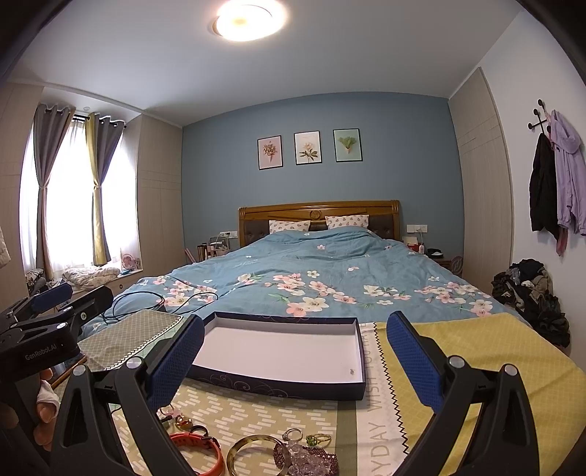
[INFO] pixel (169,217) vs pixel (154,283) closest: Pixel (154,283)
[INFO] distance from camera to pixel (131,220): 2.09 metres
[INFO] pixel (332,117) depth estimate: 2.24 metres
